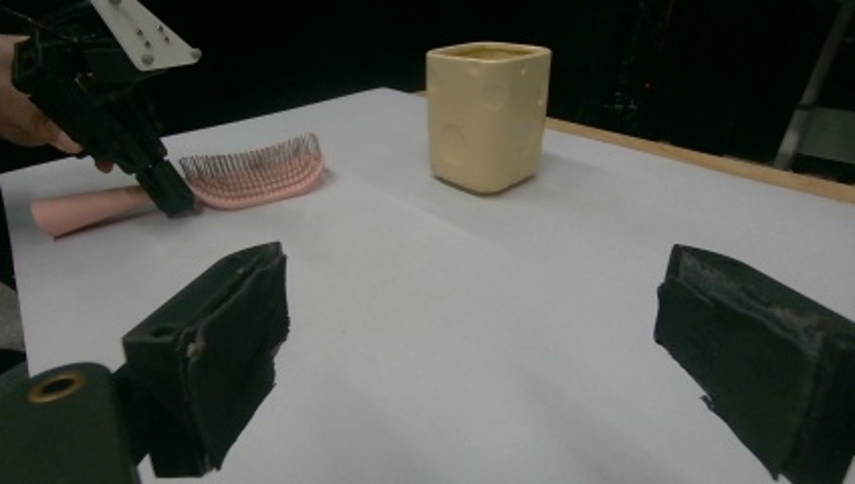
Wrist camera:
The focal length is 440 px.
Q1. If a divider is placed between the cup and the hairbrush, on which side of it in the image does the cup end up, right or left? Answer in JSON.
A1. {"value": "right"}

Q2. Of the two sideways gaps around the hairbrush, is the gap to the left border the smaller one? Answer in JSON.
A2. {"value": "yes"}

